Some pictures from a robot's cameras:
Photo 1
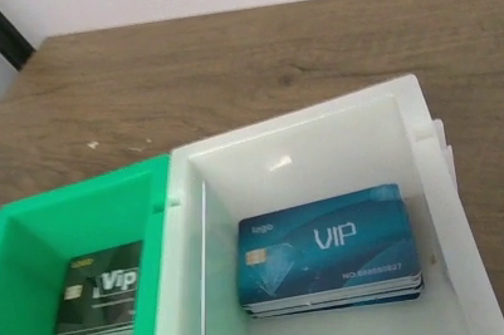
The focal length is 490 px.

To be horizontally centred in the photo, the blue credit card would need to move left.
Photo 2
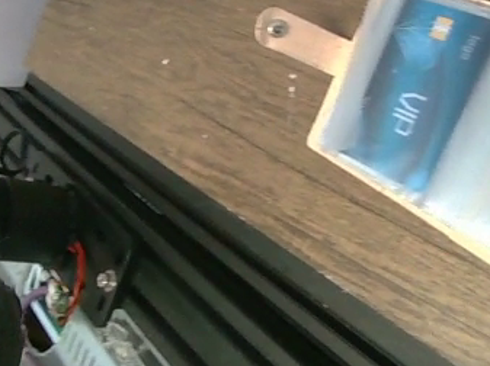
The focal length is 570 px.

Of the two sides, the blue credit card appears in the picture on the right.
